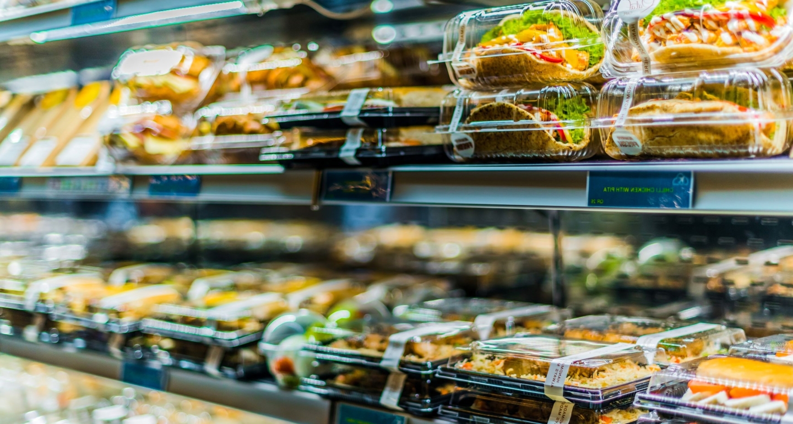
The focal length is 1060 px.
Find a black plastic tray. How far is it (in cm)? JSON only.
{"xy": [364, 117], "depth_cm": 113.2}
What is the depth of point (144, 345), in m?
1.361
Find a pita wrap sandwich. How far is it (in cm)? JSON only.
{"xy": [702, 134], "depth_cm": 89.7}
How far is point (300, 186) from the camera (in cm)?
119.0
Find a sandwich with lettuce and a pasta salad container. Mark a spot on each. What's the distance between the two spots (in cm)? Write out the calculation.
Sandwich with lettuce: pixel (538, 49), depth ≈ 100.2 cm
Pasta salad container: pixel (554, 368), depth ≈ 94.4 cm
Difference in the image plane ≈ 29.4 cm
Depth difference = 100.2 - 94.4 = 5.8 cm
Distance = √(difference in the image plane² + depth difference²) = √(29.4² + 5.8²) = 30.0 cm
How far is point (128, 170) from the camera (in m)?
1.381
